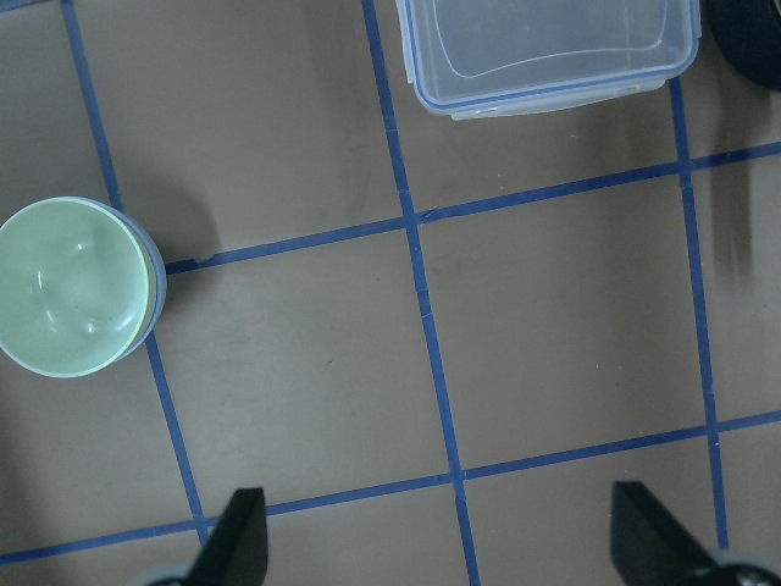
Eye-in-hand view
* **the bowl at (82, 287) along-axis offset from the fingertips (centimetres):** 32.9
* **jaw alignment to the bowl at (82, 287) (centimetres):** left by 28.0 and up by 3.3
